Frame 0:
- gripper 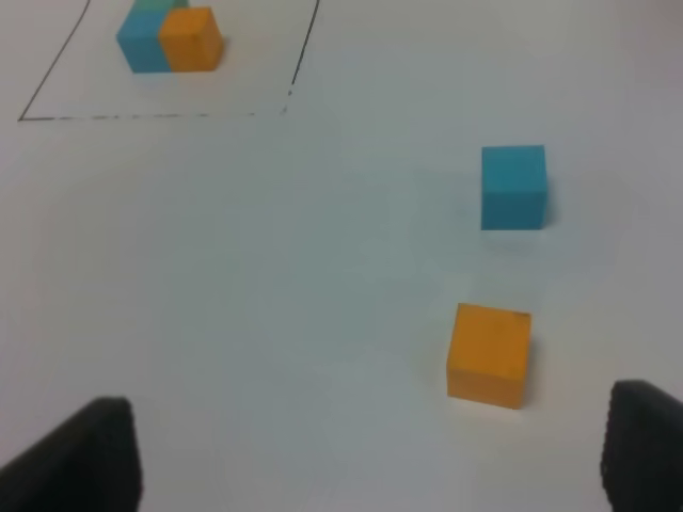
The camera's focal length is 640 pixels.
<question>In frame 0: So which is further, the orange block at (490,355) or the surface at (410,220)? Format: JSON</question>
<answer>{"result": "surface at (410,220)"}</answer>
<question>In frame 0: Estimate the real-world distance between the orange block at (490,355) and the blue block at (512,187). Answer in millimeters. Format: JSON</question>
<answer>{"result_mm": 120}</answer>
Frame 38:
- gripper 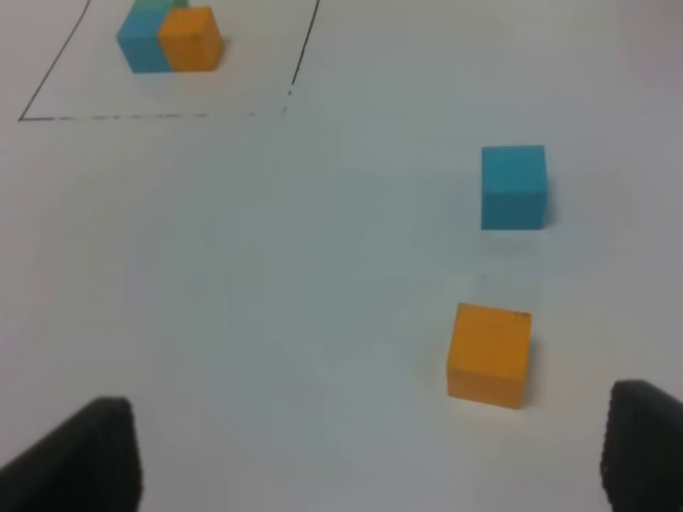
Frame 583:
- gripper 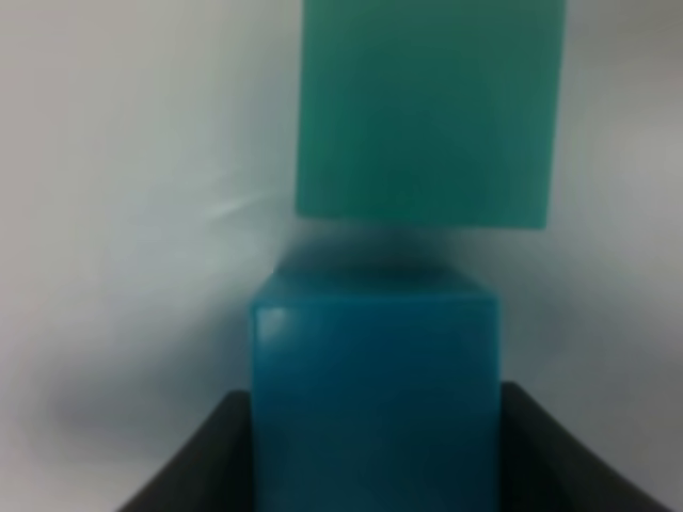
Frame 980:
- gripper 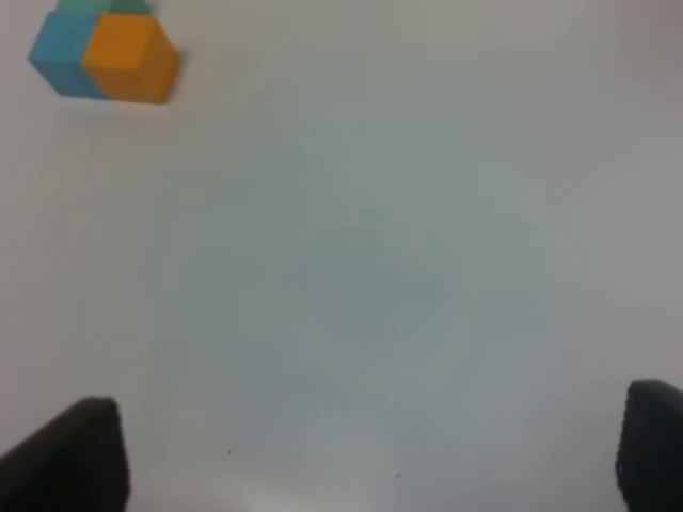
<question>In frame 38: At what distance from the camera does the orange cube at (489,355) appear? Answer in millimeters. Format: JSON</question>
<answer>{"result_mm": 346}</answer>
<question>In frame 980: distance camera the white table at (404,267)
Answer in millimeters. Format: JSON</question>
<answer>{"result_mm": 367}</answer>
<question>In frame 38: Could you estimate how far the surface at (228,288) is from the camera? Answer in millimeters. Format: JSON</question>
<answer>{"result_mm": 448}</answer>
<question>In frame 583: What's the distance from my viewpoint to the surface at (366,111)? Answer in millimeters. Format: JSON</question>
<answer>{"result_mm": 101}</answer>
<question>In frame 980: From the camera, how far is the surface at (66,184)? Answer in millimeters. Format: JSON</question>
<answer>{"result_mm": 431}</answer>
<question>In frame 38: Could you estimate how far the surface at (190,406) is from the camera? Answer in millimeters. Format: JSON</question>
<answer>{"result_mm": 396}</answer>
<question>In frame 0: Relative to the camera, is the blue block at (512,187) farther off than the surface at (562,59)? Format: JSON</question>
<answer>{"result": false}</answer>
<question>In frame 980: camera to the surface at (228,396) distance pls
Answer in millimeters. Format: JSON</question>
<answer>{"result_mm": 353}</answer>
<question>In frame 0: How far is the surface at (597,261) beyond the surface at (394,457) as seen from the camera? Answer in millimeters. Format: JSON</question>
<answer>{"result_mm": 58}</answer>
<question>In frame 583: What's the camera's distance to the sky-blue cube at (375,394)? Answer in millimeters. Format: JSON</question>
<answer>{"result_mm": 102}</answer>
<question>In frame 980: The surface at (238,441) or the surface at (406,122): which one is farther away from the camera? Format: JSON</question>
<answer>{"result": "surface at (406,122)"}</answer>
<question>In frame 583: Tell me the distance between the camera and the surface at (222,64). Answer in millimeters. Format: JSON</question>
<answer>{"result_mm": 132}</answer>
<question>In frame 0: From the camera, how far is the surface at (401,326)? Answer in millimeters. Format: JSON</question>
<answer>{"result_mm": 407}</answer>
